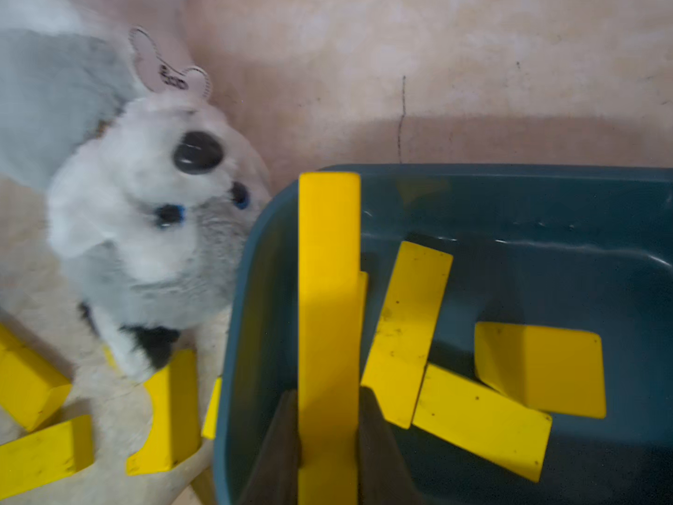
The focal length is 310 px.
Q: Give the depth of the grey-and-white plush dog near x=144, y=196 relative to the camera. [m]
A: 0.132
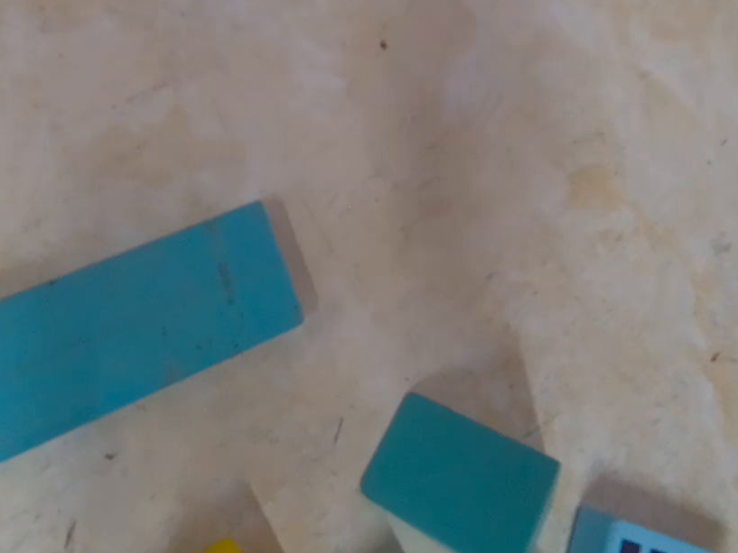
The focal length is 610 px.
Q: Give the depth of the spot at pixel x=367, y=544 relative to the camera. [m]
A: 0.161
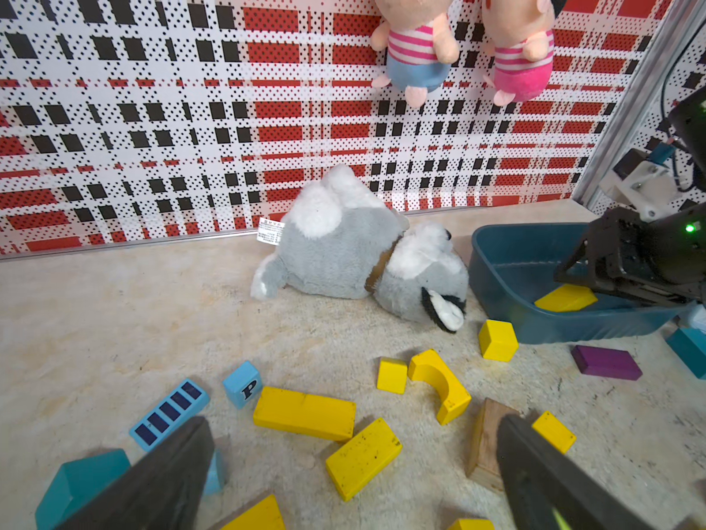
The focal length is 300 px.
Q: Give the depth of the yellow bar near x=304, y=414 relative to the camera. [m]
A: 0.272
